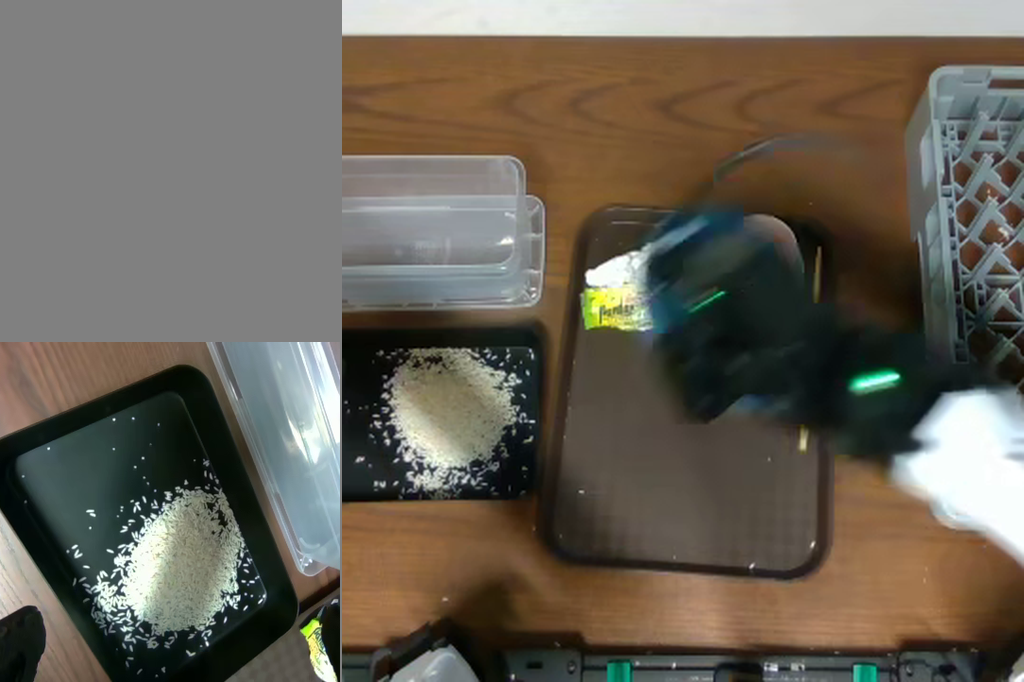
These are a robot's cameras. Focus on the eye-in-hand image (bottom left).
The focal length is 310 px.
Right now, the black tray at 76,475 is 190 mm from the gripper tips.
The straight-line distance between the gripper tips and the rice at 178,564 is 200 mm.
